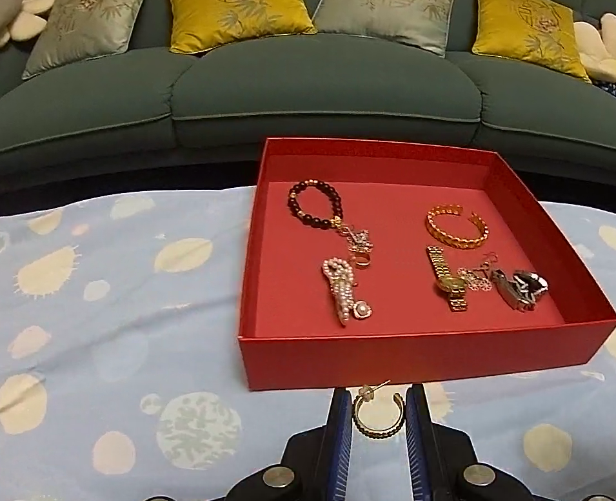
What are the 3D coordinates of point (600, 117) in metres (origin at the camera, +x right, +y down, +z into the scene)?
(0.771, -0.401, 0.839)

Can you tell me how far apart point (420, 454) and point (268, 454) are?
0.444 ft

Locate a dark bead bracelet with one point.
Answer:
[314, 203]

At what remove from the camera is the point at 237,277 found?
29.6 cm

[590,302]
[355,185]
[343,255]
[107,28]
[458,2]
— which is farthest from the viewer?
[458,2]

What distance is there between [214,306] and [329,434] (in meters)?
0.20

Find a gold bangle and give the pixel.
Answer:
(457, 229)

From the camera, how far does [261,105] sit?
2.663ft

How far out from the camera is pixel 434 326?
0.26 meters

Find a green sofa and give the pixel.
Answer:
(315, 87)

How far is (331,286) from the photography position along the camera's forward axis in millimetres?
278

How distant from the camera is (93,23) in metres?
0.96

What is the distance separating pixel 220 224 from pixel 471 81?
798 millimetres

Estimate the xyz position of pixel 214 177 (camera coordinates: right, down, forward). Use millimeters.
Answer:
(-250, -193, 1030)

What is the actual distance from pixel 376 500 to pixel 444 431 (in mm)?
116

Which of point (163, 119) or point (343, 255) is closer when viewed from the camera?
point (343, 255)

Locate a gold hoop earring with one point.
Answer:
(376,418)

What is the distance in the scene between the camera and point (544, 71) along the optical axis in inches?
38.41

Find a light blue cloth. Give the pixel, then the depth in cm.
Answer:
(57, 384), 22.1 cm

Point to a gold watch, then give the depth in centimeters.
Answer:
(447,277), 28.7 centimeters

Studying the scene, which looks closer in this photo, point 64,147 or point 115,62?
point 64,147

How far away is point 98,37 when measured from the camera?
38.38 inches

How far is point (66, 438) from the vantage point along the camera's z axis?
193 mm
